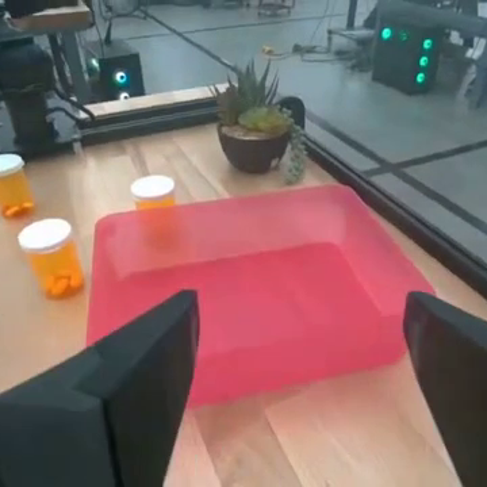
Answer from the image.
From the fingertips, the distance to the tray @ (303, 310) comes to 0.294 m.
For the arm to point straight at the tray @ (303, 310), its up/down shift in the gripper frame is 0.143 m down.
